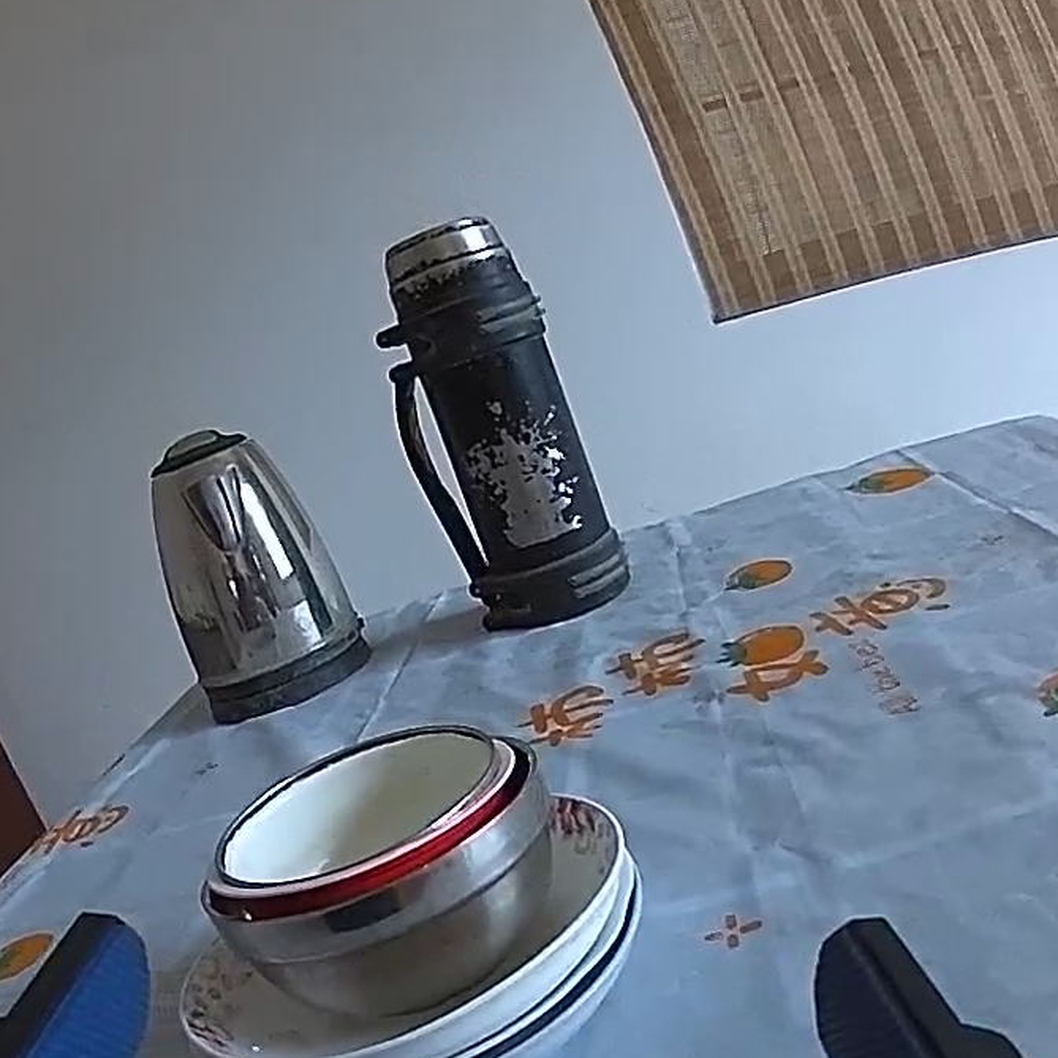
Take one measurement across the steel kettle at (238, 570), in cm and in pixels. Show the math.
Physical span ≈ 14.5 cm
Opposite edges: (170, 598), (318, 539)
Span in the image = √((318 − 170)² + (598 − 539)²) = 159 px
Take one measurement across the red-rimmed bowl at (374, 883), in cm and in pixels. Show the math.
Physical span ≈ 11.3 cm
Opposite edges: (237, 953), (548, 798)
Span in the image = √((548 − 237)² + (953 − 798)²) = 347 px
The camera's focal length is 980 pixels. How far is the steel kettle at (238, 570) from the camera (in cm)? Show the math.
Depth = focal length × physical span / span in the image = 980 × 14.5 / 159 = 89.4 cm
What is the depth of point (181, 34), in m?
1.833
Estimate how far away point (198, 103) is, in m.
1.890
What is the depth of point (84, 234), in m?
2.035
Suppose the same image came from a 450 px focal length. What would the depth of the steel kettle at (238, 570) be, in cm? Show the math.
Depth = focal length × physical span / span in the image = 450 × 14.5 / 159 = 41.0 cm
